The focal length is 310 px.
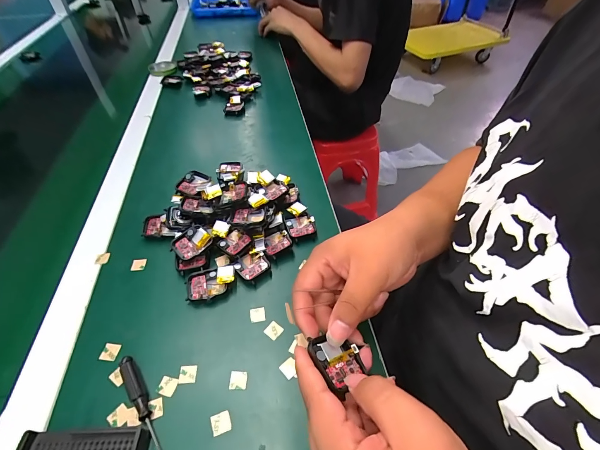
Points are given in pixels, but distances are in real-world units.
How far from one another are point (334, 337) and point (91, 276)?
0.971ft

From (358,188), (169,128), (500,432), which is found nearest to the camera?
(500,432)

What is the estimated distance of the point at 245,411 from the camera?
10.61 inches

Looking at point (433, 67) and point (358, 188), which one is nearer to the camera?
point (358, 188)

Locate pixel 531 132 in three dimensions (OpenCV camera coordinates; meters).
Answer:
(0.177, -0.071, 0.237)

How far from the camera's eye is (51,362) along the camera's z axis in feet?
0.97

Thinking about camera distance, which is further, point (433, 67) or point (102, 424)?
point (433, 67)

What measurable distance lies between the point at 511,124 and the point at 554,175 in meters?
0.10

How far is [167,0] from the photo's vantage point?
1354mm

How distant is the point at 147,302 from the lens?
0.34m

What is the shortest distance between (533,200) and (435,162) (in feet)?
5.34

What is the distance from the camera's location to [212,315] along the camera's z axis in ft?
1.09

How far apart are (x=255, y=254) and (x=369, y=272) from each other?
0.535ft

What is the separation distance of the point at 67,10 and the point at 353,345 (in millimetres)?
1587

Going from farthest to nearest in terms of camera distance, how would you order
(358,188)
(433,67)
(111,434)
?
(433,67) → (358,188) → (111,434)

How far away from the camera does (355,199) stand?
4.850ft

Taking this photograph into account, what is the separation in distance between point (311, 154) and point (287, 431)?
1.358ft

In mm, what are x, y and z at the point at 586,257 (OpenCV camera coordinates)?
(155, 18, 167)

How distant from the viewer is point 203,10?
1.10 meters

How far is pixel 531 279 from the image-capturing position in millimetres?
196

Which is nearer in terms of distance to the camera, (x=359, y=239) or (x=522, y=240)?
(x=522, y=240)

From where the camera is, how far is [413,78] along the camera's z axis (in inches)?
89.39

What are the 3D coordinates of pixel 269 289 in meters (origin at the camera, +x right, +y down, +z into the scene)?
(-0.035, 0.073, 0.352)
